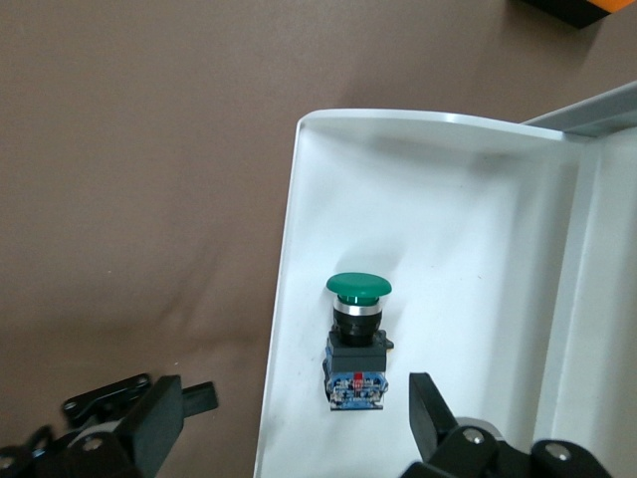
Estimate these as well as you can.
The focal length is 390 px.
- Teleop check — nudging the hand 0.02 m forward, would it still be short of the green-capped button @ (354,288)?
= yes
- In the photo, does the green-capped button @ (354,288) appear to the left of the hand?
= no
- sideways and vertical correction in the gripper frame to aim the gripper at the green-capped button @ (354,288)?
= right by 0.031 m / up by 0.026 m
